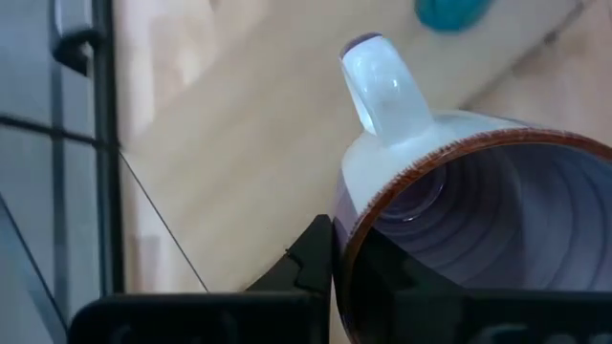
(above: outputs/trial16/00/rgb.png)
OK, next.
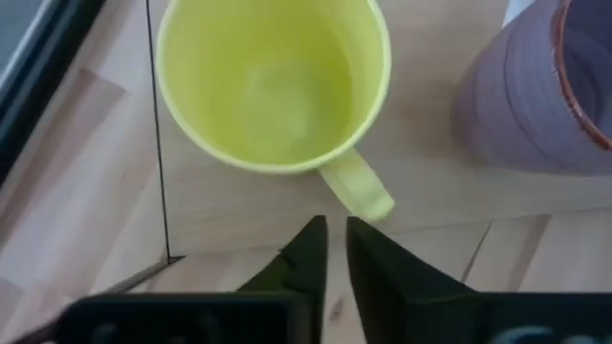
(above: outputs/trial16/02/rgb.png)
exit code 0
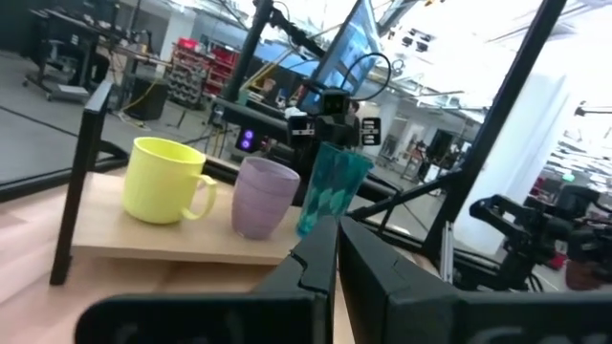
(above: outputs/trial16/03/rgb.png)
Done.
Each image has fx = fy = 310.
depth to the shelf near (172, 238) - 356 millimetres
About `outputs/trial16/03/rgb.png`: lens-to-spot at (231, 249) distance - 379 millimetres
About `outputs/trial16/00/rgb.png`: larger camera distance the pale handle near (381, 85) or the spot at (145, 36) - the spot at (145, 36)
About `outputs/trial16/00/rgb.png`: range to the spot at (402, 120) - 99 millimetres
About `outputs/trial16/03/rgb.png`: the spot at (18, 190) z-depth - 385 millimetres
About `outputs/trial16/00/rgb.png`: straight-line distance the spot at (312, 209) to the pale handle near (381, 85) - 196 millimetres
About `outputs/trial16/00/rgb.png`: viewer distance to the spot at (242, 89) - 313 millimetres
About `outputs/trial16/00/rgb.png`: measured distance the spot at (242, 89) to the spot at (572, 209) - 279 millimetres
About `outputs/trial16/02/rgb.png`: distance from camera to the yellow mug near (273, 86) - 202 millimetres
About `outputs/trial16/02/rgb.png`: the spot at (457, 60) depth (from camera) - 218 millimetres
